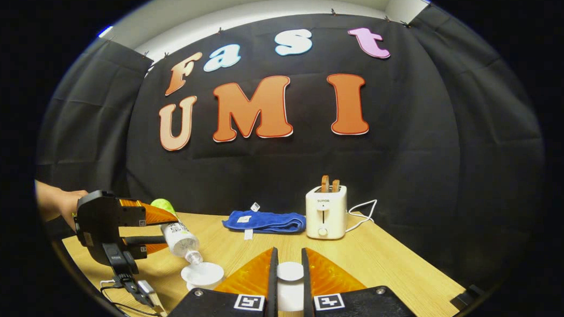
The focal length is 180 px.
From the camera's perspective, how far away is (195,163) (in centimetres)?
77.5

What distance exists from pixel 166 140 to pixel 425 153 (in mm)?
1236

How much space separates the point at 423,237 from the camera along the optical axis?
0.445 m

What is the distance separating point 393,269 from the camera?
0.729ft

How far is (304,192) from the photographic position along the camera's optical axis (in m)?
0.689

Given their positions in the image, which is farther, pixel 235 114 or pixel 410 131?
pixel 235 114

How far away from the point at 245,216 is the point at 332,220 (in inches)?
15.32

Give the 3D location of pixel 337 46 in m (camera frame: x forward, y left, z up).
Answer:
(0.626, -0.251, 0.613)

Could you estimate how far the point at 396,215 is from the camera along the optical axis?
553 millimetres

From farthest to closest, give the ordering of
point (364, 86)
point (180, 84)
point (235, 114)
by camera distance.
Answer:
1. point (180, 84)
2. point (235, 114)
3. point (364, 86)

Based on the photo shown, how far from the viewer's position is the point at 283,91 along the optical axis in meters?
0.680

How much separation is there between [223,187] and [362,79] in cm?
81.7

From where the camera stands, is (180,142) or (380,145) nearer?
(380,145)

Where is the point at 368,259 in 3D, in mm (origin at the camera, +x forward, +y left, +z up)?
(288, -195, -253)

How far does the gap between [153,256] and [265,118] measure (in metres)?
0.705

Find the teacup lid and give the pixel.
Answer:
[290,270]

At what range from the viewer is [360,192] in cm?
64.2

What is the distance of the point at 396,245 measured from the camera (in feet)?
1.030
